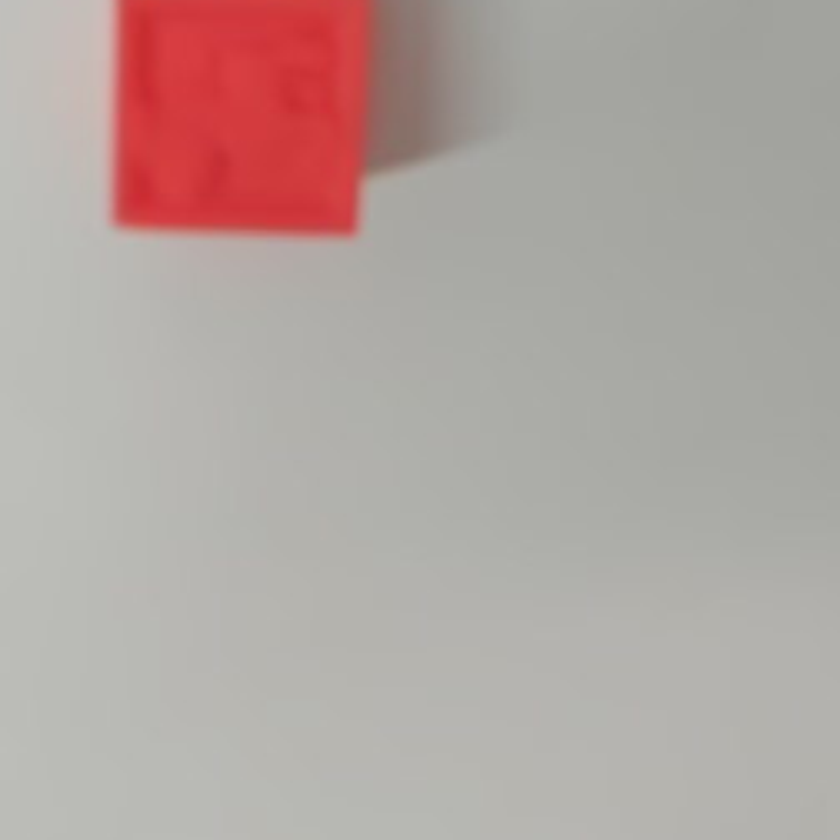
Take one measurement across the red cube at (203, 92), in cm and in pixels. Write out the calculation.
Real size ≈ 5.2 cm
Edges: (117, 89), (364, 98)
Apparent size = √((364 − 117)² + (98 − 89)²) = 247 px
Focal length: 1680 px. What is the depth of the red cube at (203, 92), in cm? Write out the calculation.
Depth = focal length × real size ÷ apparent size = 1680 × 5.2 ÷ 247 = 35.4 cm
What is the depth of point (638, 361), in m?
0.425
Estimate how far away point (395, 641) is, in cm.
44.7
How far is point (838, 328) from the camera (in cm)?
42.3
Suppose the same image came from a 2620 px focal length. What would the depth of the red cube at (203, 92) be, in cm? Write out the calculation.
Depth = focal length × real size ÷ apparent size = 2620 × 5.2 ÷ 247 = 55.2 cm
